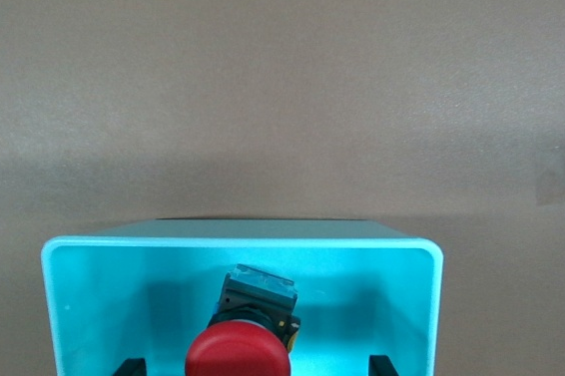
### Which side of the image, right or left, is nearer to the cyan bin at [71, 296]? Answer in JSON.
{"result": "left"}

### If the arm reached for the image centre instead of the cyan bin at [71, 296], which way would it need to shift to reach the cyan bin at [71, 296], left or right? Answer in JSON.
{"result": "left"}

